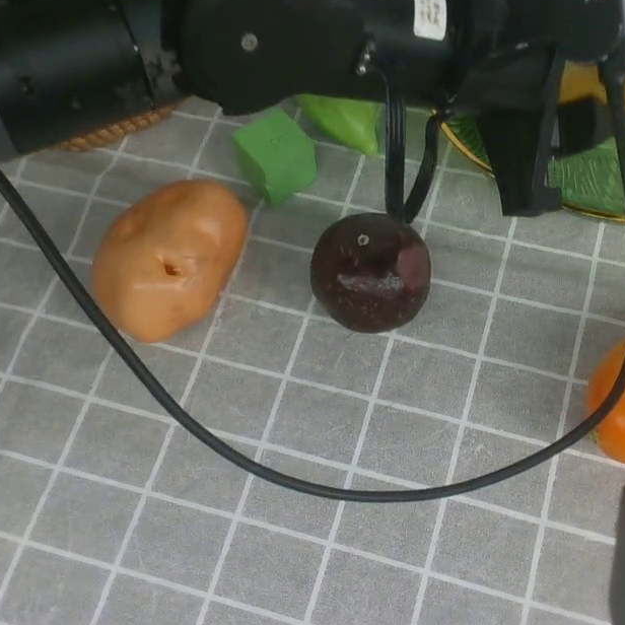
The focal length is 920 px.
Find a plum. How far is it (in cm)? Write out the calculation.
Location: (368, 272)
Edges: (310, 273), (430, 273)
Size in the image = 430 - 310 = 120 px
True size ≈ 6.1 cm
Distance = focal length · true size / size in the image = 920 · 6.1 / 120 = 46.8 cm
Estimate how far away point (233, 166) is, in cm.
55.3
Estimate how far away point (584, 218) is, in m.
0.527
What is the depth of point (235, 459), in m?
0.435
